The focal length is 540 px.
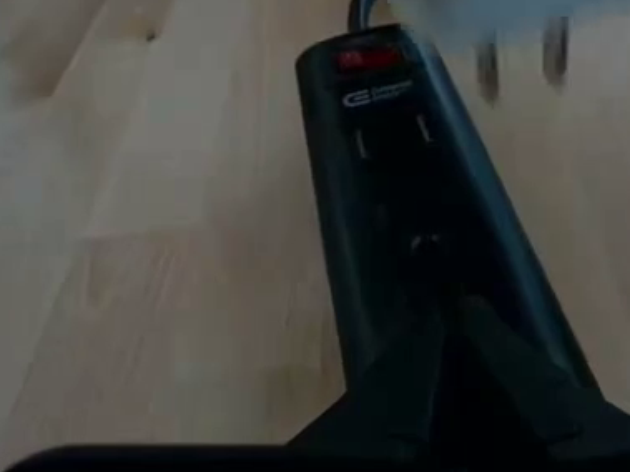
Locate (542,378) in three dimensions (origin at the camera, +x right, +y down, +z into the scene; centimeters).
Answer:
(3.1, 1.9, 6.9)

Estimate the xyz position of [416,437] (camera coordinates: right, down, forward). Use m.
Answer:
(0.011, 0.022, 0.057)

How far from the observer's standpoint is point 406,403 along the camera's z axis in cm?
6.5

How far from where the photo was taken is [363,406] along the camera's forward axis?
6.5cm

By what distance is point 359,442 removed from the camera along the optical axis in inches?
2.24

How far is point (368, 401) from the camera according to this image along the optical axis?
0.218 feet

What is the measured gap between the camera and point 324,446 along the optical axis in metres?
0.056

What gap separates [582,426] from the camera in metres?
0.056

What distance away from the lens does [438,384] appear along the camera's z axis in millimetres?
72

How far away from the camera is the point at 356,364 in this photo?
10.7 centimetres

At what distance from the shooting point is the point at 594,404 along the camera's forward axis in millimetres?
62
